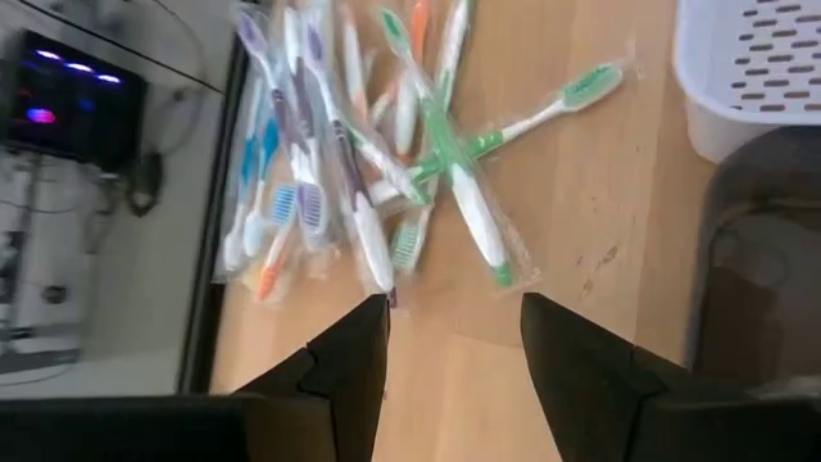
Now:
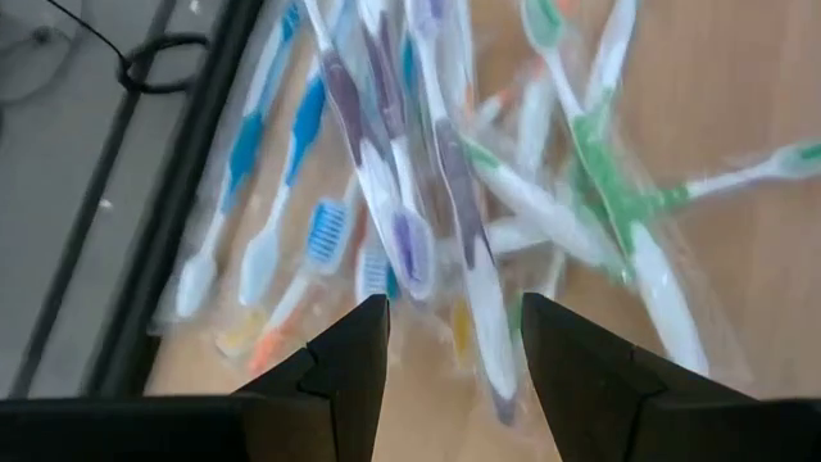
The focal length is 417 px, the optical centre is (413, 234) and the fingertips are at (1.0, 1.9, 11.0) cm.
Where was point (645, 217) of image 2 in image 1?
[462, 160]
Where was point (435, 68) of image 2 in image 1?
[328, 87]
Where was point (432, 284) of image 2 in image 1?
[325, 225]
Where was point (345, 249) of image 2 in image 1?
[293, 213]
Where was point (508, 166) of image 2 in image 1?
[371, 144]
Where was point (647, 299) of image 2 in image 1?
[465, 216]
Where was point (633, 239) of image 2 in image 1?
[453, 177]
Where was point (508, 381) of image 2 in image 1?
[389, 280]
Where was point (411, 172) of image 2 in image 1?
[318, 158]
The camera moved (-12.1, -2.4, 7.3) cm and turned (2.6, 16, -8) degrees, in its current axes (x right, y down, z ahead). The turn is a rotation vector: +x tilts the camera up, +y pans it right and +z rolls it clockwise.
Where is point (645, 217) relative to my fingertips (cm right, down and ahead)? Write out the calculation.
Match in image 1: (462, 160)
Lens distortion: small
Without the rotation = (462, 160) rotated by (-2.6, -16, 8) degrees = (354, 179)
Parallax in x = 354 - 645 = -291 px
Pixels from centre = 354 - 413 = -59 px
Depth = (focal length × move right - pixels from centre × move ahead) / parallax = (417 × (-12.1) - (-59) × 7.3) / (-291) = (-5045.7 - (-430.7)) / (-291) = -4615 / (-291) = 15.9 cm
Right of the camera = (x - centre x) × depth / focal length = (645 - 413) × 15.9 / 417 = 8.8 cm
Down from the camera = (y - centre y) × depth / focal length = (217 - 234) × 15.9 / 417 = -0.6 cm
From the fingertips = (right, down, depth) - fingertips = (8.8, -0.6, 15.9) - (1.0, 1.9, 11.0) = (7.8, -2.5, 4.9) cm
Between the fingers? no
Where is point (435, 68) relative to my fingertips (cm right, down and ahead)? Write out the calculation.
Match in image 1: (328, 87)
Lens distortion: small
Without the rotation = (328, 87) rotated by (-2.6, -16, 8) degrees = (222, 75)
Parallax in x = 222 - 435 = -213 px
Pixels from centre = 222 - 413 = -191 px
Depth = (focal length × move right - pixels from centre × move ahead) / parallax = (417 × (-12.1) - (-191) × 7.3) / (-213) = (-5045.7 - (-1394.3)) / (-213) = -3651.4 / (-213) = 17.1 cm
Right of the camera = (x - centre x) × depth / focal length = (435 - 413) × 17.1 / 417 = 0.9 cm
Down from the camera = (y - centre y) × depth / focal length = (68 - 234) × 17.1 / 417 = -6.8 cm
From the fingertips = (right, down, depth) - fingertips = (0.9, -6.8, 17.1) - (1.0, 1.9, 11.0) = (-0.1, -8.7, 6.1) cm
Between the fingers? no
